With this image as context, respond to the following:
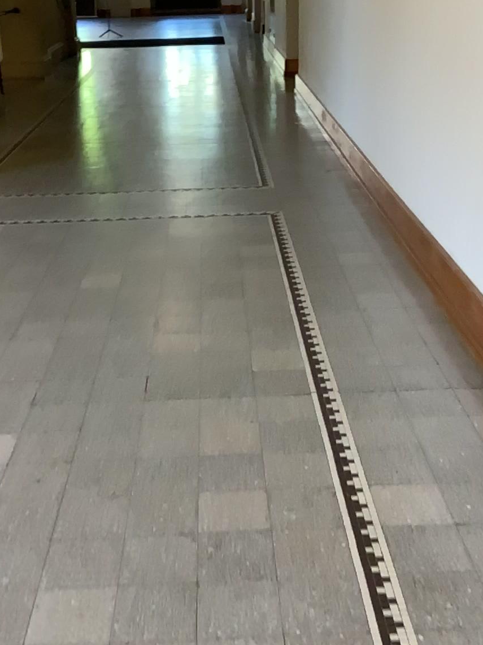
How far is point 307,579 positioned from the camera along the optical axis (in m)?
2.32

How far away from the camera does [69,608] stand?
2232 mm

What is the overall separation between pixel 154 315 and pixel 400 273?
4.13 ft

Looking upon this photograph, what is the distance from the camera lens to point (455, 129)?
12.4ft

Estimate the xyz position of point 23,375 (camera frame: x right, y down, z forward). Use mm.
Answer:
(-834, 201, 3458)

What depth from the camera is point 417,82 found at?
440 centimetres

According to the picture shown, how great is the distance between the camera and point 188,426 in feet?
10.0

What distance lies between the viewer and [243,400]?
3228 mm

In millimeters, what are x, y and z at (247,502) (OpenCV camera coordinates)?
(17, 514, 2637)

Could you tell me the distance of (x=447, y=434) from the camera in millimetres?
2968

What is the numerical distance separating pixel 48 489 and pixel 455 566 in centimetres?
118

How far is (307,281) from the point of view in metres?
4.34

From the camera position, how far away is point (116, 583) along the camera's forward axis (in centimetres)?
231

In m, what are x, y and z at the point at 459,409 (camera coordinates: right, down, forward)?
(0.74, 0.29, 3.14)
